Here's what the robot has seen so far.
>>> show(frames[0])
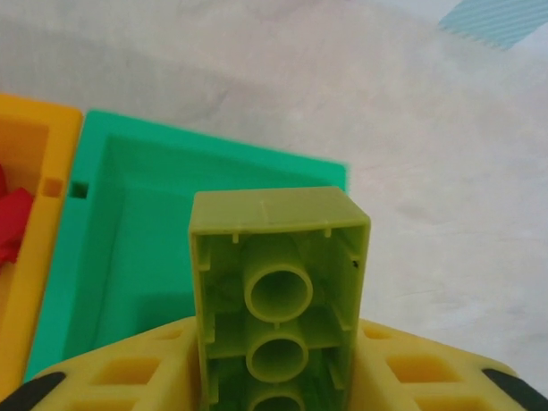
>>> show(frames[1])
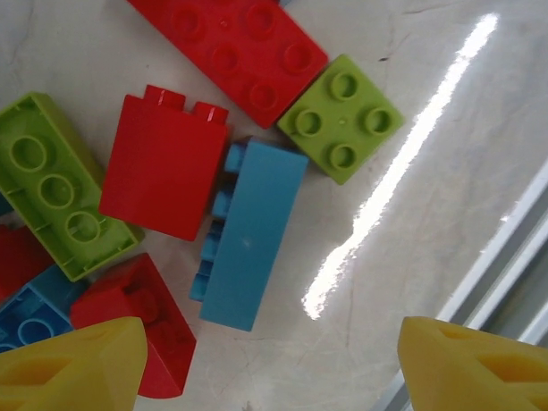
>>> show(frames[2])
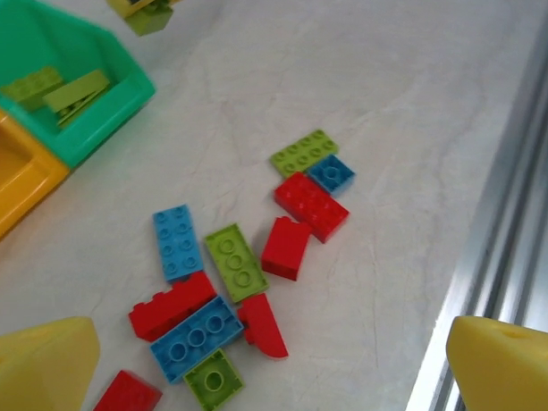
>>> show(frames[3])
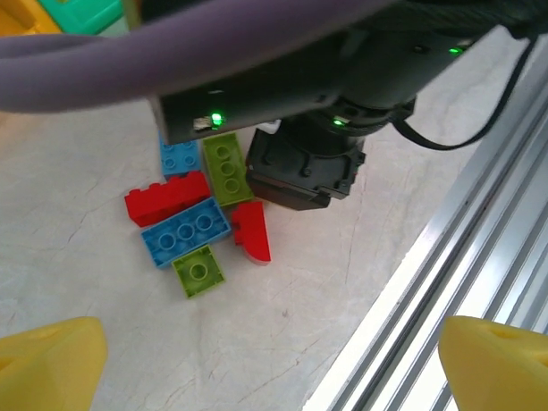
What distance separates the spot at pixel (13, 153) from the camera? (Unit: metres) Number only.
0.299
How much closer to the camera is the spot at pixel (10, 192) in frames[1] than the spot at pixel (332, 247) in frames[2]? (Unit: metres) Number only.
0.189
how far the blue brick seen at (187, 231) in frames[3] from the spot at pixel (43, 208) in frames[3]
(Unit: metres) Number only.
0.127
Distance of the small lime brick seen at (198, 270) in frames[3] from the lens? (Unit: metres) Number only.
0.268
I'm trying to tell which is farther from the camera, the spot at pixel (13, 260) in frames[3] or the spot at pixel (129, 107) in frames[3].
spot at pixel (129, 107) in frames[3]
